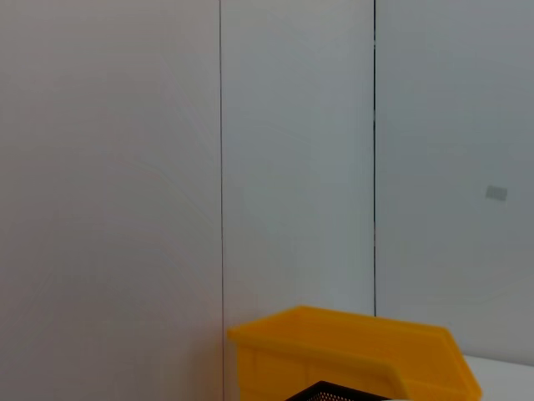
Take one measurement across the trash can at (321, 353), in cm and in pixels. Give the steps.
Actual size ≈ 22.7 cm
Edge pixels: (237, 353), (461, 353)
Size in pixels = 461 − 237 = 224 px
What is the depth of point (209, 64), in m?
0.567
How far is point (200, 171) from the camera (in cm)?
55.6
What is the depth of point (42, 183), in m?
0.411
